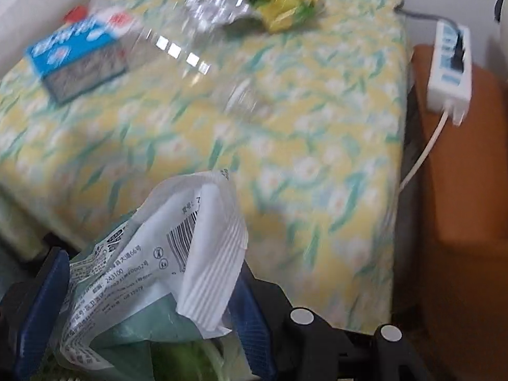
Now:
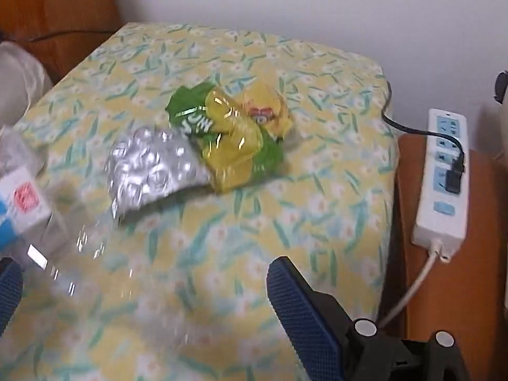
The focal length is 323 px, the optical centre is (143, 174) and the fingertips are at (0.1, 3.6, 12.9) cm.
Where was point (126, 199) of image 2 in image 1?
[199, 26]
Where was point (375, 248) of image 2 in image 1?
[393, 79]
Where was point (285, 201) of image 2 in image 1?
[319, 43]
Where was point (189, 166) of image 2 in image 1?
[246, 9]
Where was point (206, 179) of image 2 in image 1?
[260, 16]
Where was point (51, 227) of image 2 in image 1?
[141, 39]
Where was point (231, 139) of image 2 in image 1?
[276, 1]
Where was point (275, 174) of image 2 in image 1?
[311, 28]
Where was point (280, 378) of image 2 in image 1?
[334, 145]
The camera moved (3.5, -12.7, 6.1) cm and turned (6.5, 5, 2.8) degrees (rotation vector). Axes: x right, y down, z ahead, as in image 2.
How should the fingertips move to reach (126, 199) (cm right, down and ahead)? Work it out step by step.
In image 1: (199, 26)
Lens distortion: too large to triangulate
Depth ≈ 23.5 cm
Right of the camera = (x − centre x) × depth ÷ focal length = (126 − 143) × 23.5 ÷ 323 = -1.2 cm
Down from the camera = (y − centre y) × depth ÷ focal length = (199 − 174) × 23.5 ÷ 323 = 1.8 cm
Offset = (right, down, depth) − fingertips = (-1.2, 1.8, 23.5) − (0.1, 3.6, 12.9) = (-1.3, -1.8, 10.6) cm
Between the fingers? no
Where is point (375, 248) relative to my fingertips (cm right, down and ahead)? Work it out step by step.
In image 1: (393, 79)
Lens distortion: too large to triangulate
Depth ≈ 18.9 cm
Right of the camera ≈ 17.2 cm
Down from the camera ≈ 5.5 cm
Offset = (right, down, depth) − fingertips = (17.2, 5.5, 18.9) − (0.1, 3.6, 12.9) = (17.1, 1.9, 6.0) cm
Between the fingers? no
